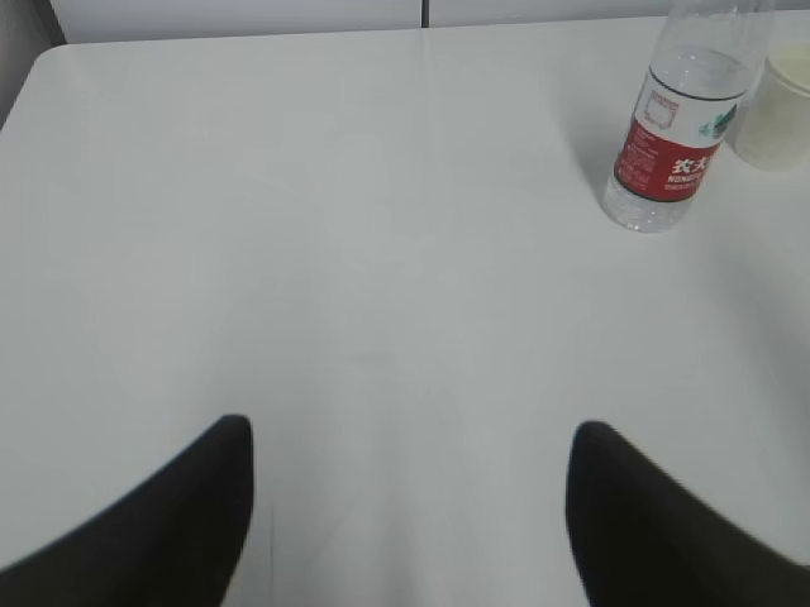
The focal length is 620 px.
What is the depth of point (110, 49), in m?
0.61
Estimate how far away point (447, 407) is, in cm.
36.3
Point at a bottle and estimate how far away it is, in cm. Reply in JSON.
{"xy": [713, 44], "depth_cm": 35.2}
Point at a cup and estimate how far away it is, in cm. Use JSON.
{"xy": [775, 132], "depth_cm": 49.1}
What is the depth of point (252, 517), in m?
0.10
